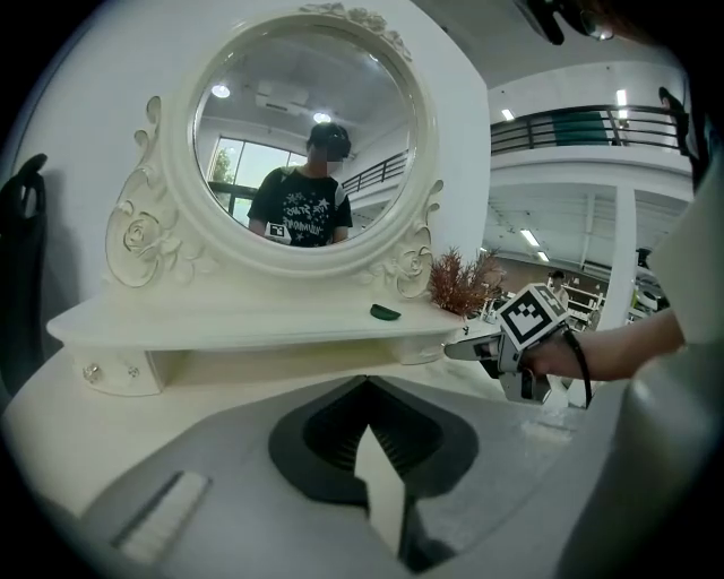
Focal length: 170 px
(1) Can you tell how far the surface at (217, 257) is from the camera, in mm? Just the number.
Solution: 208
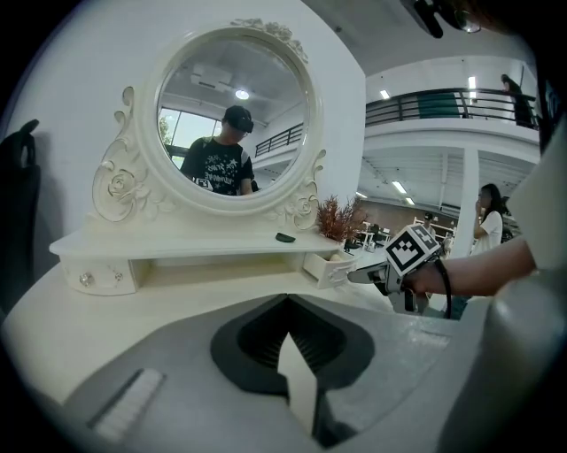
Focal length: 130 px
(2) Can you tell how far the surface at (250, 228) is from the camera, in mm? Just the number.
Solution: 378
